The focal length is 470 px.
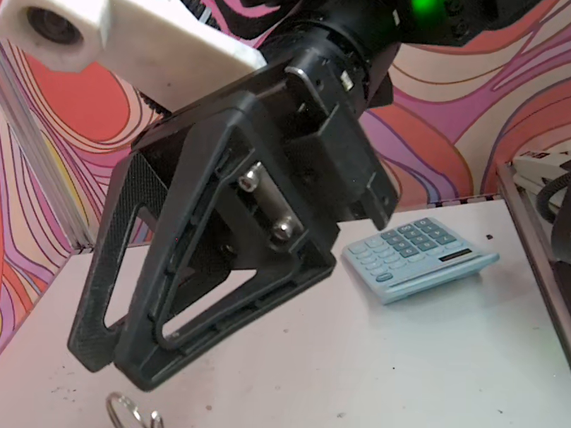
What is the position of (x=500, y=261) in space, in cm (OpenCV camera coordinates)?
(22.3, 5.1, 60.7)

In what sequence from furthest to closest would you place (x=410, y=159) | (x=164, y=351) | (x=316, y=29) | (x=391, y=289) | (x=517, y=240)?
1. (x=410, y=159)
2. (x=517, y=240)
3. (x=391, y=289)
4. (x=316, y=29)
5. (x=164, y=351)

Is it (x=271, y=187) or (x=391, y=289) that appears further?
(x=391, y=289)

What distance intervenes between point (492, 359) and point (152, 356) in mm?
435

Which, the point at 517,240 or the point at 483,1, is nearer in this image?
the point at 483,1

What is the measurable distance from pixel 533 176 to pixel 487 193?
3.87 inches

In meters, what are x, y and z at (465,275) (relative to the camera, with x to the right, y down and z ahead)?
(0.183, 0.063, 0.586)

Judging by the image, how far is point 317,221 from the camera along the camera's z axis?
0.574 feet

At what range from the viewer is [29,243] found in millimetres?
801

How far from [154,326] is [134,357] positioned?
0.010 metres

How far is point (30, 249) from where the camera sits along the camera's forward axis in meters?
0.799

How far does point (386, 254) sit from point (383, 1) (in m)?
0.411

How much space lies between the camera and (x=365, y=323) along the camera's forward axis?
0.568 m

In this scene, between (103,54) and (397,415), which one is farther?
(397,415)

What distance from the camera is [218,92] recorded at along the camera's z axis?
0.183m

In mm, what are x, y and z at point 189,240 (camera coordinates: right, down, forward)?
(-30, 8, 144)

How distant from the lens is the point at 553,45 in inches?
26.86

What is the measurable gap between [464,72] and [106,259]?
641 millimetres

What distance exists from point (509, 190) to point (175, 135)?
2.040 ft

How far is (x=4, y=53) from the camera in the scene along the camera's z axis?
74.4 cm

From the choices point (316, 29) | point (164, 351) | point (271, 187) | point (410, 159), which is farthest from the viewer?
point (410, 159)

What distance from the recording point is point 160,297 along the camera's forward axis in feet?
0.455

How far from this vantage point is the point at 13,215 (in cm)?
77.2
